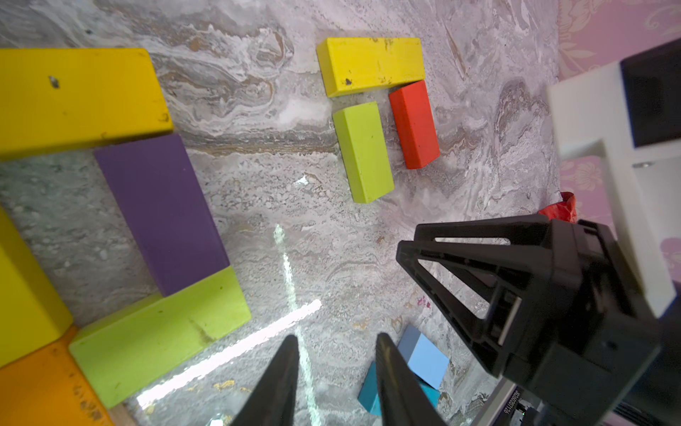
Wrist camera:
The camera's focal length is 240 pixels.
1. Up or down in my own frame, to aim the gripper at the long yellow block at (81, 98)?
It's up.
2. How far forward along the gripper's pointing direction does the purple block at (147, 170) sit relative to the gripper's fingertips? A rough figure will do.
Roughly 31 millimetres.
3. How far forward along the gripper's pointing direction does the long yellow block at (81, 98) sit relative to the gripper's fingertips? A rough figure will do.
Approx. 30 millimetres.
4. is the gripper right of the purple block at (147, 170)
Yes.
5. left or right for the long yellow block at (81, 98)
Left, no doubt.
